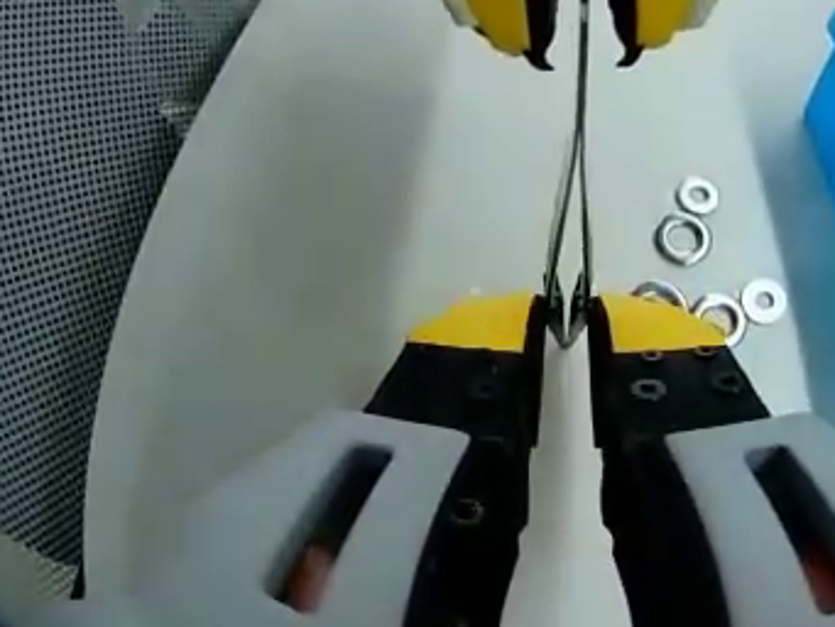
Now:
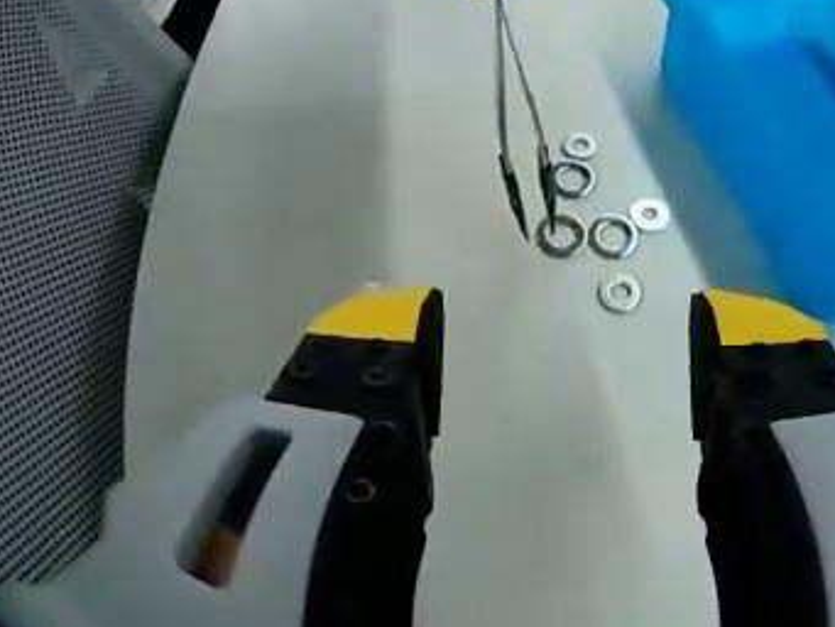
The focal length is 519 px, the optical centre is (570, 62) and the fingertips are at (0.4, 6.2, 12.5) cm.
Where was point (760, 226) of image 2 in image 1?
out of view
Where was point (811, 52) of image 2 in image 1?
out of view
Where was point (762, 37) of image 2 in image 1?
out of view
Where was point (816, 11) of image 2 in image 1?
out of view
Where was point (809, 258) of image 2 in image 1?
out of view
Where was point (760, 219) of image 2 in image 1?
out of view
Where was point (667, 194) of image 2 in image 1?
[788, 279]
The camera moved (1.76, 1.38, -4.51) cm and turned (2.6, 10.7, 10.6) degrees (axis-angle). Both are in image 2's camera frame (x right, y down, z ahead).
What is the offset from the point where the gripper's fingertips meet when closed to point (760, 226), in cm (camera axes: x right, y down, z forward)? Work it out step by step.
Match in image 1: out of view, so can't triangulate
Depth ≈ 18.9 cm
Right of the camera ≈ 7.5 cm
Down from the camera ≈ 6.5 cm
Offset = (right, down, depth) − fingertips = (7.5, 6.5, 18.9) − (0.4, 6.2, 12.5) = (7.1, 0.3, 6.4) cm
Between the fingers? no
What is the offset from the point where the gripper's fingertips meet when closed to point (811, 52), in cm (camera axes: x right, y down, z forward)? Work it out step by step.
Match in image 1: out of view, so can't triangulate
Depth ≈ 28.0 cm
Right of the camera ≈ 14.1 cm
Down from the camera ≈ -0.6 cm
Offset = (right, down, depth) − fingertips = (14.1, -0.6, 28.0) − (0.4, 6.2, 12.5) = (13.7, -6.8, 15.5) cm
Between the fingers? no
